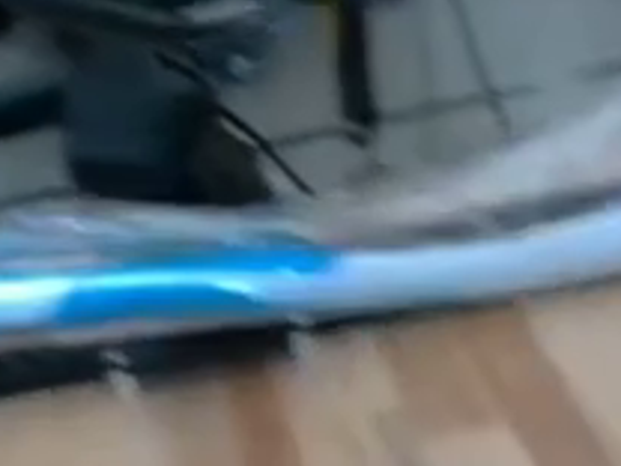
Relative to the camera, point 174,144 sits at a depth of 0.50 meters.
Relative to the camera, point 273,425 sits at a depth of 0.51 meters.
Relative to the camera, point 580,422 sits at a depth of 0.49 meters.
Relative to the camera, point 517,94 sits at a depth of 3.12 meters.
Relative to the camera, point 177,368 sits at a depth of 0.57 meters.
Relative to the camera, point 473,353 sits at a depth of 0.55 meters.
